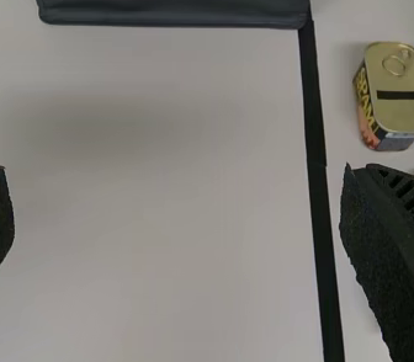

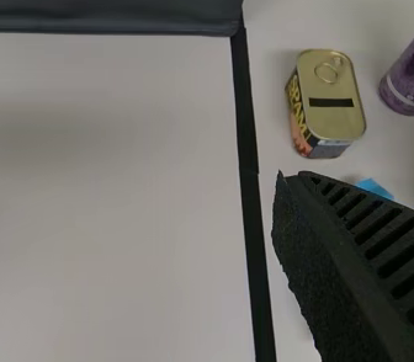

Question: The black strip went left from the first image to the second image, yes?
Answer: Yes.

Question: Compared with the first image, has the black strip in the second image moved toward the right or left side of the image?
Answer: Left.

